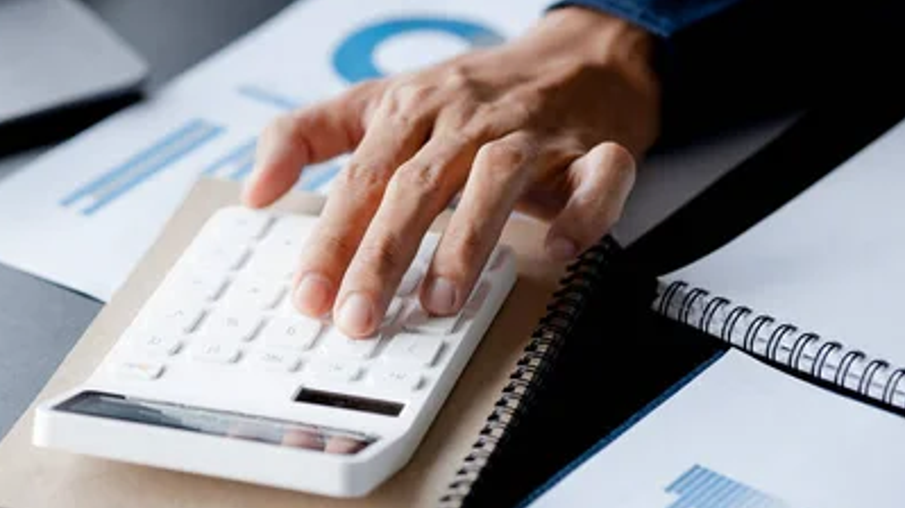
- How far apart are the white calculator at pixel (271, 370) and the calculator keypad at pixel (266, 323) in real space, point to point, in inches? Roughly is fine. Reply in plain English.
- The vector from the white calculator at pixel (271, 370) to the calculator keypad at pixel (266, 323) has a length of 1 in.
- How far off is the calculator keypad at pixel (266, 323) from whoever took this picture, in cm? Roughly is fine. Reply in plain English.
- The camera sees the calculator keypad at pixel (266, 323) at a depth of 72 cm.
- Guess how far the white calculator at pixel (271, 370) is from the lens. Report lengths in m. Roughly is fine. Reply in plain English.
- The camera is separated from the white calculator at pixel (271, 370) by 0.70 m.
